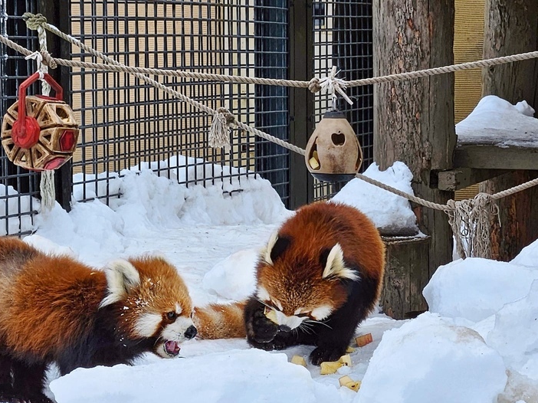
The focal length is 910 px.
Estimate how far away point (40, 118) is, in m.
3.26
